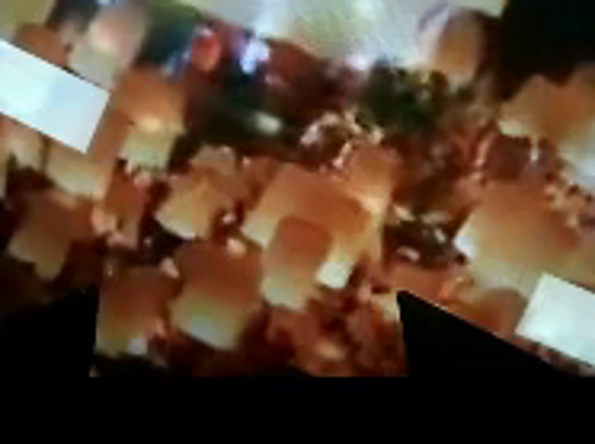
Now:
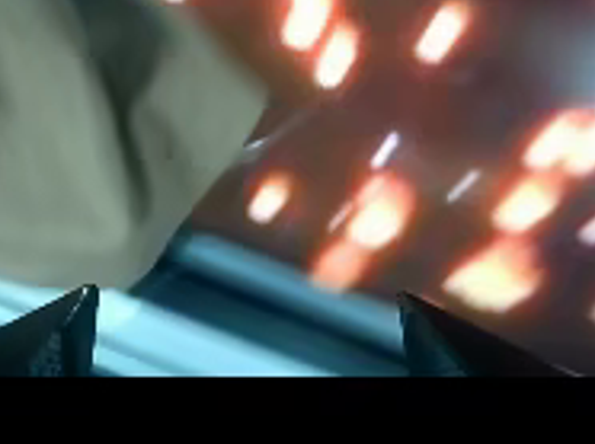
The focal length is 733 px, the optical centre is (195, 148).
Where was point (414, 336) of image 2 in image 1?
on the gripper
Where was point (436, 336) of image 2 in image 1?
on the gripper
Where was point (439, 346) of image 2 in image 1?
on the gripper
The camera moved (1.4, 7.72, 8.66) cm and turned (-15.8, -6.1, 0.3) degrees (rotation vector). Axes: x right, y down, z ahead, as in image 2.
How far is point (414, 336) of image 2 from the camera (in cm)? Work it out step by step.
Match in image 1: it moves with the camera, so can't triangulate
Estimated depth ≈ 17.8 cm
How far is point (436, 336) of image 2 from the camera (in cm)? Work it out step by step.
Match in image 1: it moves with the camera, so can't triangulate
Estimated depth ≈ 16.2 cm
